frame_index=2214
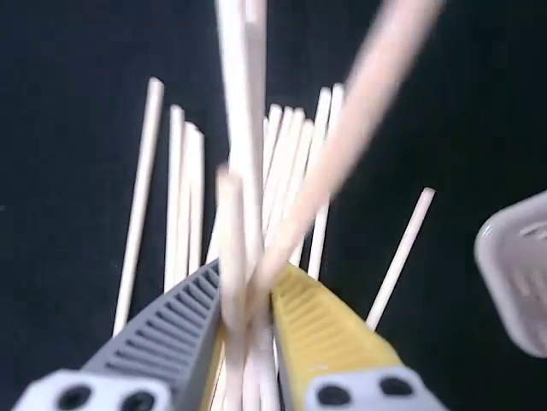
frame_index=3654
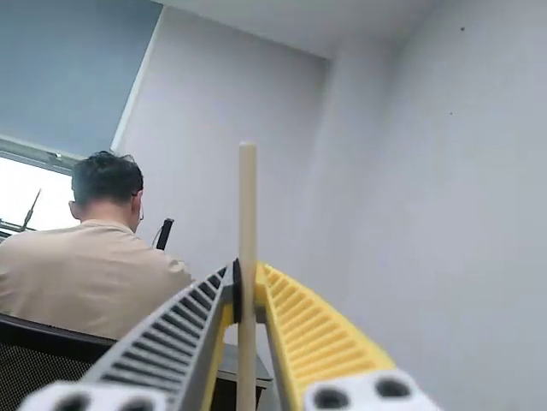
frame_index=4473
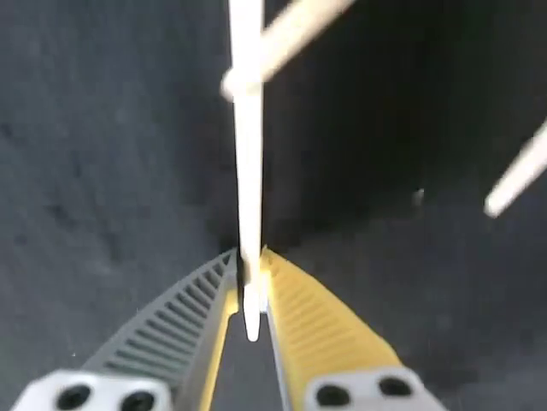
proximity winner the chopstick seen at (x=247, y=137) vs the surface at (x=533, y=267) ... the chopstick seen at (x=247, y=137)
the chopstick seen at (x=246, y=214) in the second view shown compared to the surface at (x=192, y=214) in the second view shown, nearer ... the chopstick seen at (x=246, y=214) in the second view shown
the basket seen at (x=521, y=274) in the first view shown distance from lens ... 18 centimeters
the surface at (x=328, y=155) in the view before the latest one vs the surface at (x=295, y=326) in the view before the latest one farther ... the surface at (x=328, y=155) in the view before the latest one
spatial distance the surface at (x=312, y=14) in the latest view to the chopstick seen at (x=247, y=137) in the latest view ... 3 centimeters
